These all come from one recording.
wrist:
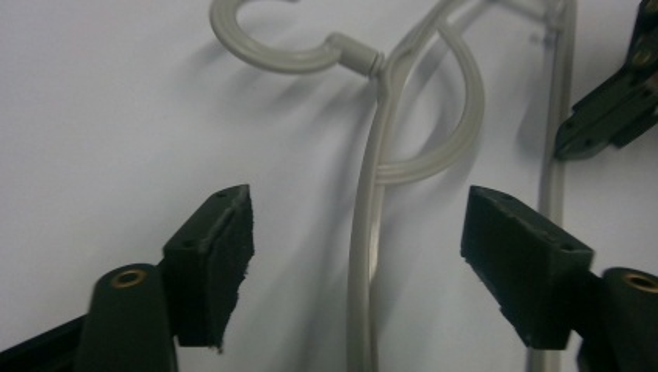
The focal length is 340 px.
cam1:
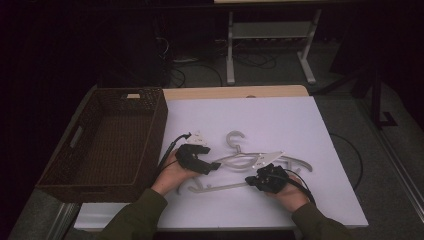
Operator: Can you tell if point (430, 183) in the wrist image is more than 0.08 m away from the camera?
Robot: Yes.
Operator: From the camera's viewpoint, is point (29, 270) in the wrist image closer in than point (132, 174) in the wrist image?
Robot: Yes.
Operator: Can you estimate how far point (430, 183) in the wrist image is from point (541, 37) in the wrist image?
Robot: 0.159 m.
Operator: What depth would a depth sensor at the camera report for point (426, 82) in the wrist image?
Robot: 0.201 m.
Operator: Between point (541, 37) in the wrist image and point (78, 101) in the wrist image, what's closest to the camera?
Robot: Point (78, 101) in the wrist image.
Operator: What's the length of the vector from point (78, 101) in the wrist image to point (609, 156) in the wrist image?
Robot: 0.285 m.
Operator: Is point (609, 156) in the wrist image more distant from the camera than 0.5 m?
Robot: No.
